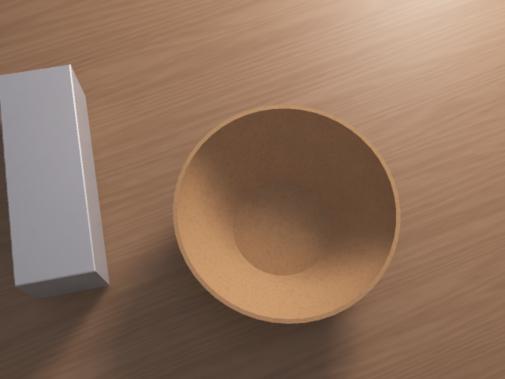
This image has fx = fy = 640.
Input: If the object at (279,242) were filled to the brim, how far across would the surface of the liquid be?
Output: 150 millimetres
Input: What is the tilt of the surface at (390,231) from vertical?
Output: 19 deg
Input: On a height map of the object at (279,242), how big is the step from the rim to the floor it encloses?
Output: 48 millimetres
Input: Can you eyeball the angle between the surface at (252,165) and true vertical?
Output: 47 deg
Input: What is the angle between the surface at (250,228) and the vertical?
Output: 90 deg
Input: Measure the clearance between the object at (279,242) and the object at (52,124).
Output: 55 millimetres
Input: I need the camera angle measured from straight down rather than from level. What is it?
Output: 19 deg
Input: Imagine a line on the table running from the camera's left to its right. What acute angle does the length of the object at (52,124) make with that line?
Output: 79 deg
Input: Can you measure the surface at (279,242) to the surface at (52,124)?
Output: 185 millimetres
